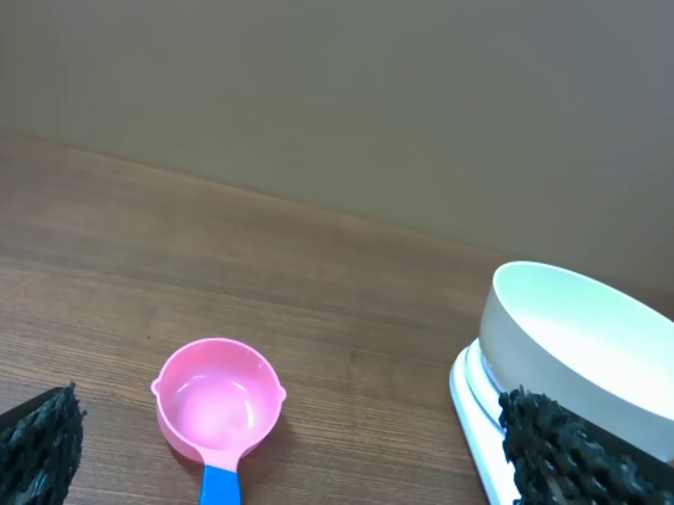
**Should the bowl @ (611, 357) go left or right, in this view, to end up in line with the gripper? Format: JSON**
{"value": "left"}

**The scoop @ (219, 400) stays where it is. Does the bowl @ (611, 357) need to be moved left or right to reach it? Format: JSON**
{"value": "left"}

